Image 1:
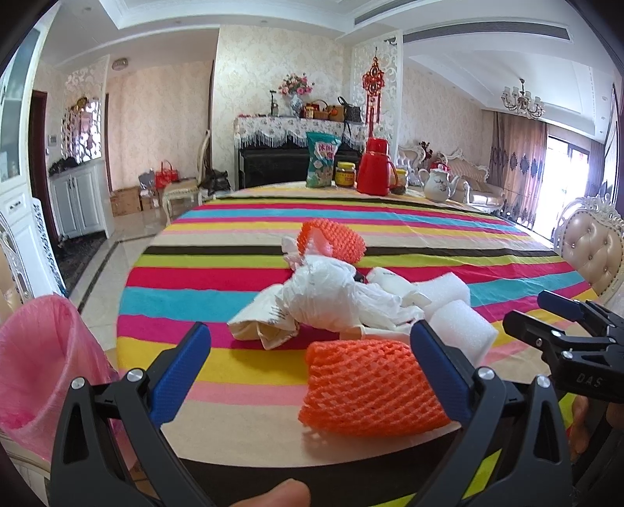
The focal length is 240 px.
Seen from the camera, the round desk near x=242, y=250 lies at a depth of 44 centimetres.
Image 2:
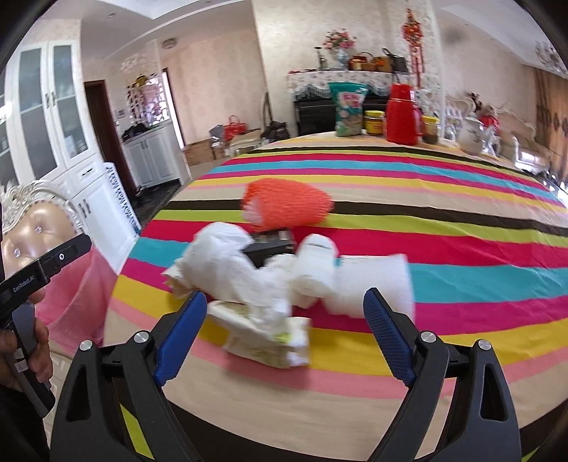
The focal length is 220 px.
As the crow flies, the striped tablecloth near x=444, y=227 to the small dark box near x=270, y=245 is 28 centimetres.
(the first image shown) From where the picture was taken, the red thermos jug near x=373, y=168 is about 87 centimetres away.
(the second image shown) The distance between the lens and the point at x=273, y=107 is 241 centimetres.
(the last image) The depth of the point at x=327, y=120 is 211 centimetres.
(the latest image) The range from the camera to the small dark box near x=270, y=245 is 26 centimetres.
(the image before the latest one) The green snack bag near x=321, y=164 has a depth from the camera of 92 centimetres.
